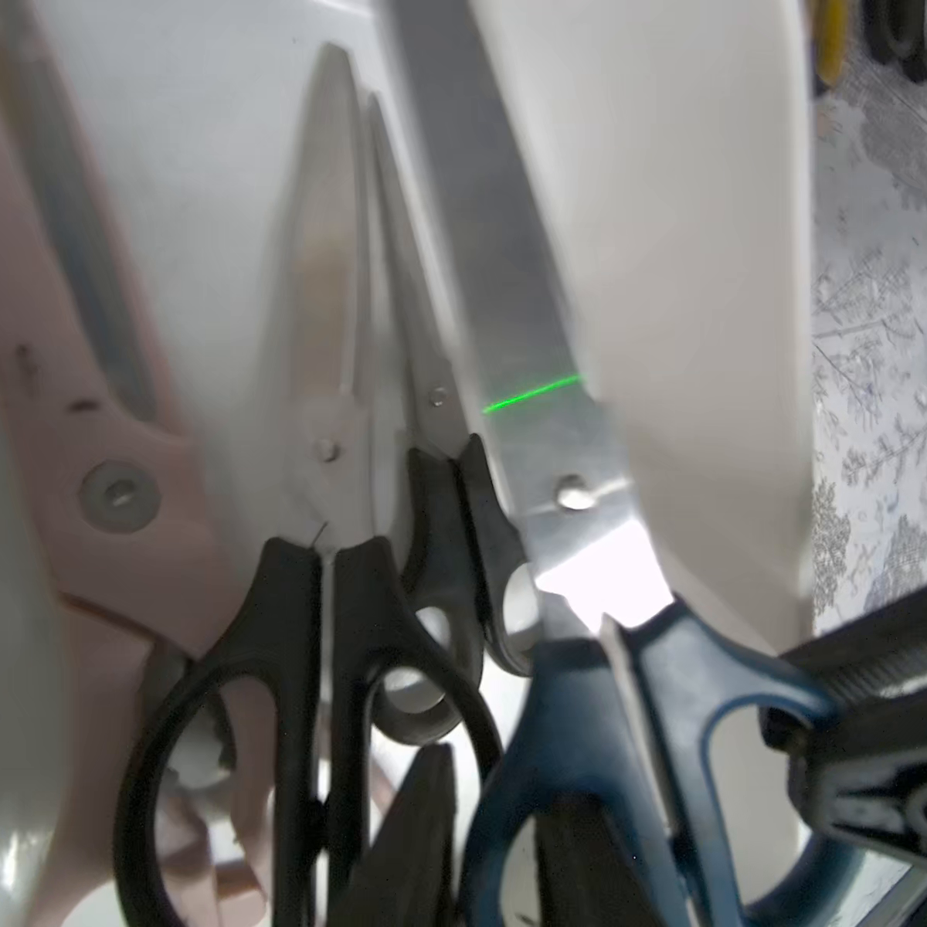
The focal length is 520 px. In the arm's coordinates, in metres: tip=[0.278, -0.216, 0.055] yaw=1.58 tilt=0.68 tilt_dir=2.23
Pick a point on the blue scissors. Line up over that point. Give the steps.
Blue scissors: pixel (578, 723)
Going straight down, the gripper lands at: (396, 671)
Offset right in the image ≈ -0.003 m
Offset up in the image ≈ 0.020 m (as if seen from straight overhead; perspective puts the point's pixel below the landing spot)
Image right, in the arm's axes = (cos(yaw), sin(yaw)) = (cos(1.58), sin(1.58)) = (-0.009, 1.000)
Image up, in the arm's axes = (-sin(yaw), cos(yaw)) = (-1.000, -0.009)
Move = offset right * image right + offset up * image up = -0.003 * (-0.009, 1.000) + 0.020 * (-1.000, -0.009) = (-0.020, -0.003) m
Goal = tip + move = (0.278, -0.216) + (-0.020, -0.003) = (0.258, -0.219) m
Length of the move = sqrt((-0.020)^2 + (-0.003)^2) = 0.02022 m
Lined up before the move (within 0.02 m)? 0.02022 >= 0.02, so no
